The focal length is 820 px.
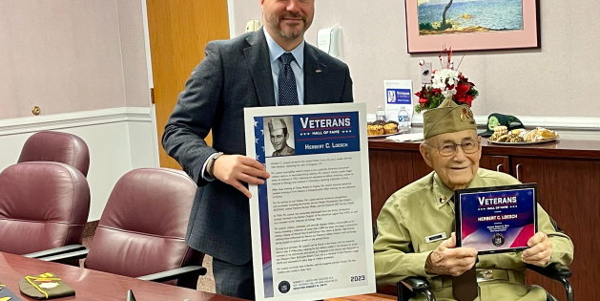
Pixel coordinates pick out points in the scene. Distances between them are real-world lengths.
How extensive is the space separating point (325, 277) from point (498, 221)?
526 mm

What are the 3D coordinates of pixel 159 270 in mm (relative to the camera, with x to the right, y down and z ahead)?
(-475, 407, 2788)

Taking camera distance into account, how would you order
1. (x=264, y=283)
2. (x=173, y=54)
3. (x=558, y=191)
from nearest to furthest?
(x=264, y=283), (x=558, y=191), (x=173, y=54)

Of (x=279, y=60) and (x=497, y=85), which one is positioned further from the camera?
(x=497, y=85)

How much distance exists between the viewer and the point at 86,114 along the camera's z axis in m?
6.62

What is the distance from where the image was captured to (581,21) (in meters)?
4.19

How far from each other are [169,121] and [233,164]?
393 millimetres

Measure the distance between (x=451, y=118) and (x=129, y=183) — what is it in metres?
1.21

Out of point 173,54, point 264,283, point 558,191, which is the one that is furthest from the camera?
point 173,54

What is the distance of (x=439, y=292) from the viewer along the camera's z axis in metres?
2.50

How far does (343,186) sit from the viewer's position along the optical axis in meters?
2.13

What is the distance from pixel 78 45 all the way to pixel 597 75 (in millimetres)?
4111

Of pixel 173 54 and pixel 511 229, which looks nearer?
pixel 511 229

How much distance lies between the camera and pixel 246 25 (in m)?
5.85

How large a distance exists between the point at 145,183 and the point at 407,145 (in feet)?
6.09

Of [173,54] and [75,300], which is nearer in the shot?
[75,300]

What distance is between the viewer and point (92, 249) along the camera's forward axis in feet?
9.84

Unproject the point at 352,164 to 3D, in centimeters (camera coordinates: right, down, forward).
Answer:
(14, 4, 213)

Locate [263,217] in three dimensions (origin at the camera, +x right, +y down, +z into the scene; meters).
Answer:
(-0.09, 0.17, 2.07)

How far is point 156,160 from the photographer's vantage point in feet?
22.0

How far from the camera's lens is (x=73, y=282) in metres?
2.32

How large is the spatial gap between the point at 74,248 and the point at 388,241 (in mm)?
1263

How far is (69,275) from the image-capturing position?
2.40 m
